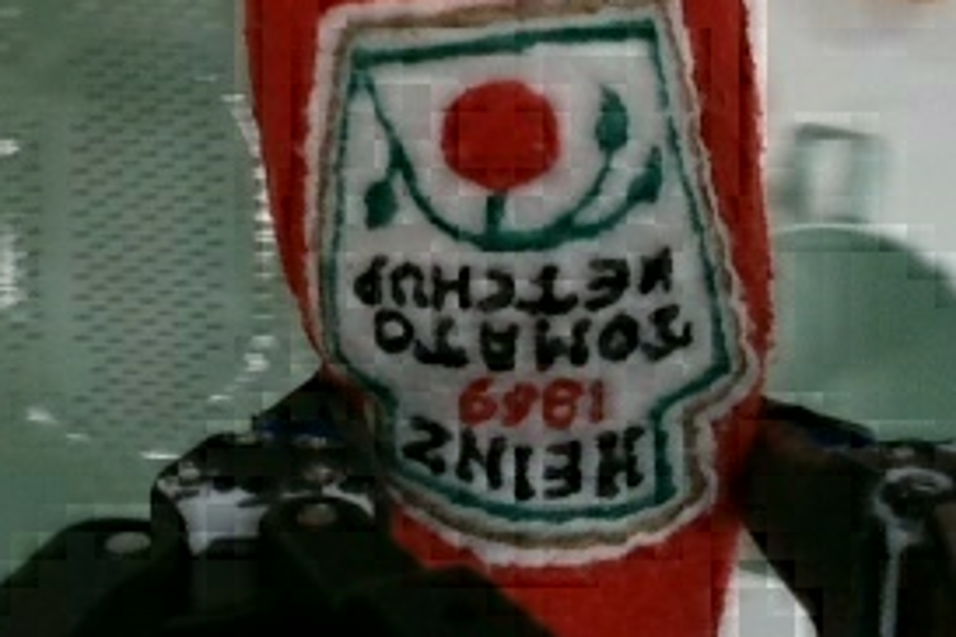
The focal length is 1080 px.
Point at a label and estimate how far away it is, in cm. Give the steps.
Position in the image: (523, 281)
Edge pixels: (315, 314), (720, 233)
Span in pixels = sqrt((720 - 315)**2 + (314 - 233)**2) = 413 px
Real span ~ 4.7 cm
Depth = focal length * real span / span in pixels = 1080 * 4.7 / 413 = 12.3 cm
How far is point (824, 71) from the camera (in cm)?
40.8
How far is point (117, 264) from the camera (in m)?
0.387
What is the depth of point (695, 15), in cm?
11.7
